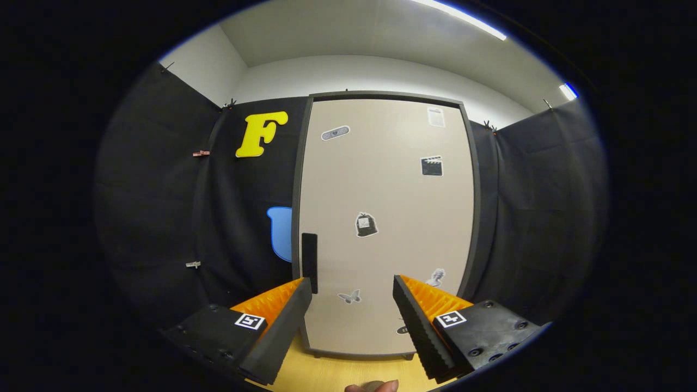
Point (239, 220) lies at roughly 74.1 centimeters from the camera.
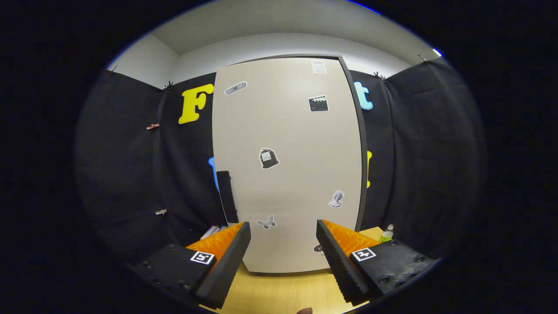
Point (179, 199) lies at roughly 68.0 centimeters from the camera.
